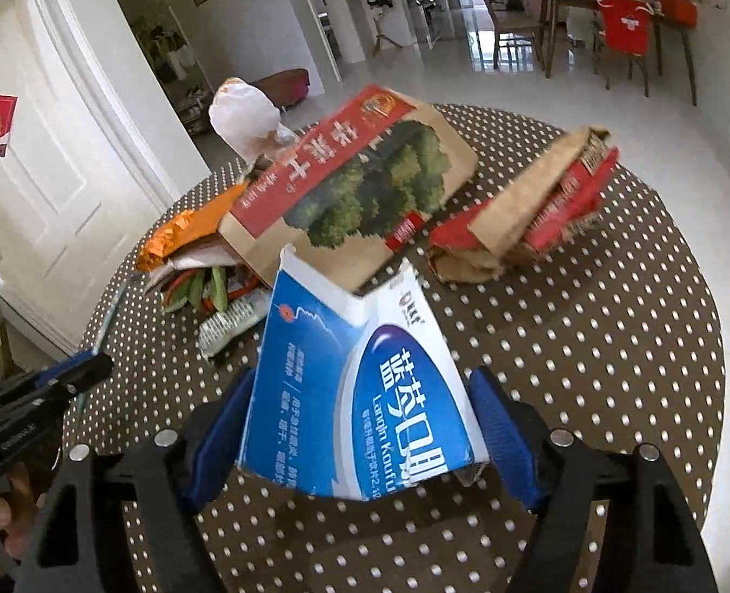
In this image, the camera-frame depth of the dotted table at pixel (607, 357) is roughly sixteen centimetres.
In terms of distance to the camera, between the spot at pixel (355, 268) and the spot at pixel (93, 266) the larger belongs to the spot at pixel (93, 266).
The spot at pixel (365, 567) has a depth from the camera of thirteen centimetres.
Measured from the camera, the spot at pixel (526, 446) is seven centimetres away.
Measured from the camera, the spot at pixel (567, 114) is one hundred eighty-nine centimetres away.
